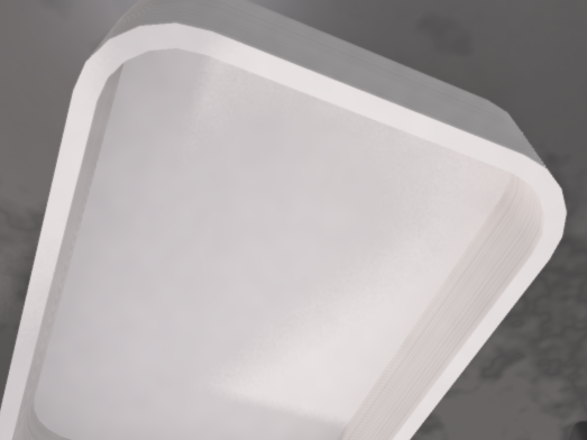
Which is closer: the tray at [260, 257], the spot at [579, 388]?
the tray at [260, 257]
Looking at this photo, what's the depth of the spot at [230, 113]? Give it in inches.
5 inches
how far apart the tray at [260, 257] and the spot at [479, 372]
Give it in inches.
3 inches
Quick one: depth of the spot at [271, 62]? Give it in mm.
98 millimeters
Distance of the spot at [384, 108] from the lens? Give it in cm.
10 centimeters
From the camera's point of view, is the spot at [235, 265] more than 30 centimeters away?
no
